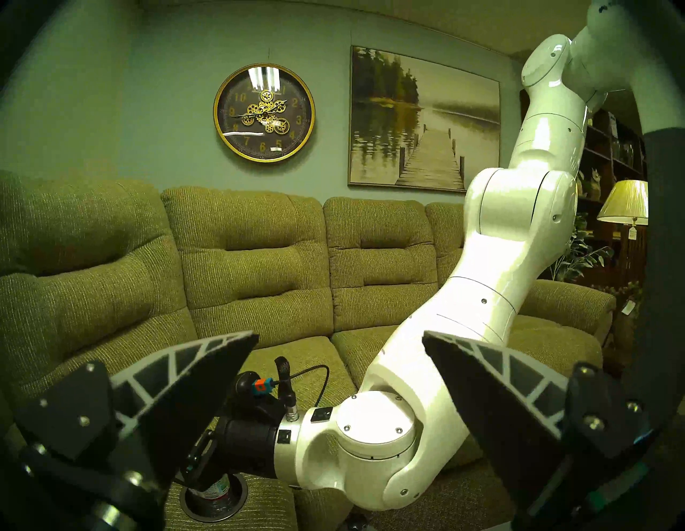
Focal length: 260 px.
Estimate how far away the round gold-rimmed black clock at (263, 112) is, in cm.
152.1
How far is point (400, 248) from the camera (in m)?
1.395
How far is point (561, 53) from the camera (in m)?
0.274
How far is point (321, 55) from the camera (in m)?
1.483
